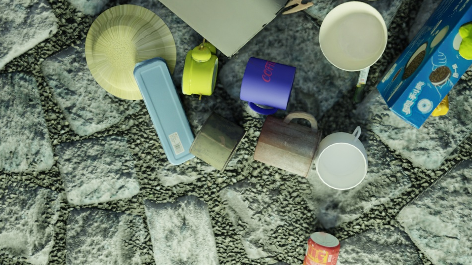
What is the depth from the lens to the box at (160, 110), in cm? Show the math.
Edge pixels: (146, 60), (185, 161)
True size parallel to the image plane ≈ 20.7 cm
Size in the image = √((185 − 146)² + (161 − 60)²) = 108 px
Focal length ≈ 450 px
Depth = focal length × true size / size in the image = 450 × 20.7 / 108 = 86.2 cm
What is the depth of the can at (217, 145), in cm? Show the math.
Edge pixels: (229, 120), (205, 162)
True size parallel to the image plane ≈ 9.0 cm
Size in the image = √((229 − 205)² + (162 − 120)²) = 48 px
Depth = focal length × true size / size in the image = 450 × 9.0 / 48 = 84.4 cm
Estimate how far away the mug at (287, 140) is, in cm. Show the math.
Edge pixels: (299, 111), (279, 168)
True size parallel to the image plane ≈ 10.8 cm
Size in the image = √((299 − 279)² + (168 − 111)²) = 60 px
Depth = focal length × true size / size in the image = 450 × 10.8 / 60 = 81.0 cm
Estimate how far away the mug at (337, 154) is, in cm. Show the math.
Edge pixels: (340, 132), (340, 190)
True size parallel to the image plane ≈ 10.6 cm
Size in the image = 190 − 132 = 58 px
Depth = focal length × true size / size in the image = 450 × 10.6 / 58 = 82.2 cm
